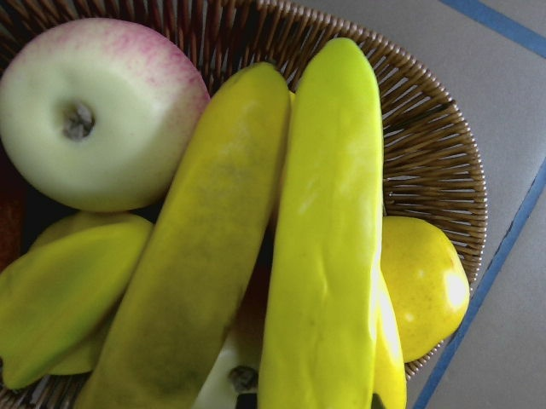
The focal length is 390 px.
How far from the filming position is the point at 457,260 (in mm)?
192

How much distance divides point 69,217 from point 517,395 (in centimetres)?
34.6

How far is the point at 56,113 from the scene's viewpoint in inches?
5.45

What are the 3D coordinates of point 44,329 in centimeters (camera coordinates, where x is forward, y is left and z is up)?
(15.8, 9.2, -5.1)

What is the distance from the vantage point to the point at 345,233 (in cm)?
10.5

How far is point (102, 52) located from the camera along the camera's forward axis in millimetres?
137

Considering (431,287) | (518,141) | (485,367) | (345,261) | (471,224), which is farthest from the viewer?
(485,367)

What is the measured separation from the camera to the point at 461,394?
0.30 meters

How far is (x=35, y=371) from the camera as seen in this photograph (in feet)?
0.54

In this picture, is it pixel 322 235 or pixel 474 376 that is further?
pixel 474 376

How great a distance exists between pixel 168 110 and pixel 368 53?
0.331ft

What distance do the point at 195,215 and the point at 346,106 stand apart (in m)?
0.06

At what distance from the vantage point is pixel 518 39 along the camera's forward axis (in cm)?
23.6

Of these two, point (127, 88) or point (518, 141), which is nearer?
point (127, 88)

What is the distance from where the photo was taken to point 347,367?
99 mm

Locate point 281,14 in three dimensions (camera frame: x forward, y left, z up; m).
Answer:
(0.173, -0.003, 0.083)

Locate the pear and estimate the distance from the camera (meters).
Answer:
(422, 282), 0.179 meters

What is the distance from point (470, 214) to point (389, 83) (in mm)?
86
